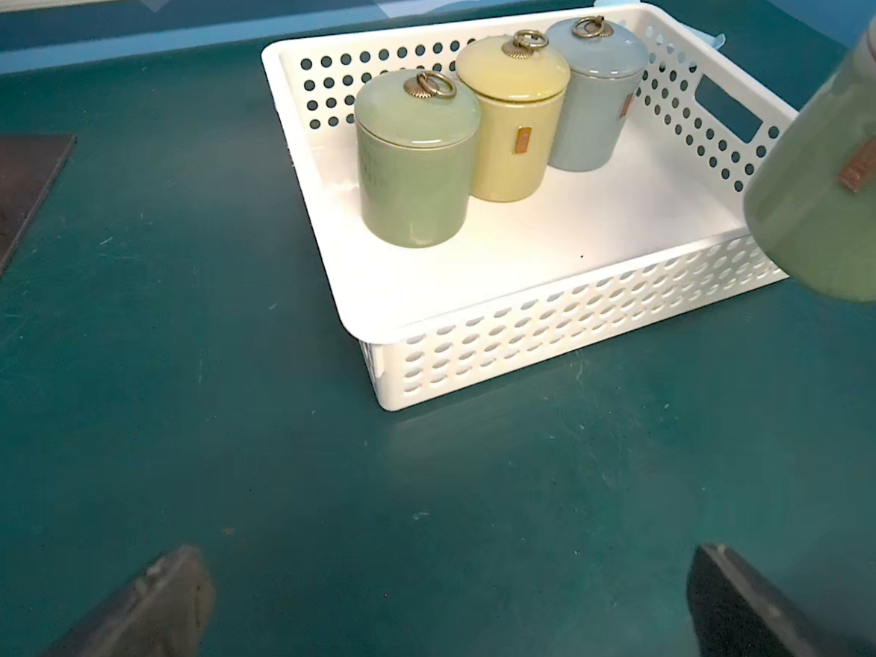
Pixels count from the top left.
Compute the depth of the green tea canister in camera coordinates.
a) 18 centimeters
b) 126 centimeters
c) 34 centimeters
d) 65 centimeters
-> a
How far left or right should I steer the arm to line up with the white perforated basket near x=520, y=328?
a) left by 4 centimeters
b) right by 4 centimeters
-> b
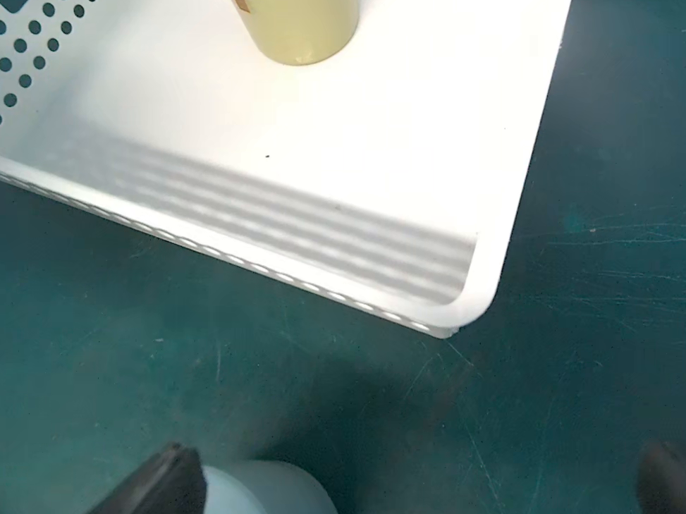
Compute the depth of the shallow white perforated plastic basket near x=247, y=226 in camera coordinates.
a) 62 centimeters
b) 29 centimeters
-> b
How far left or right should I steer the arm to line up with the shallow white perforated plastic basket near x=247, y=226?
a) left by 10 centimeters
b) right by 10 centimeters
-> a
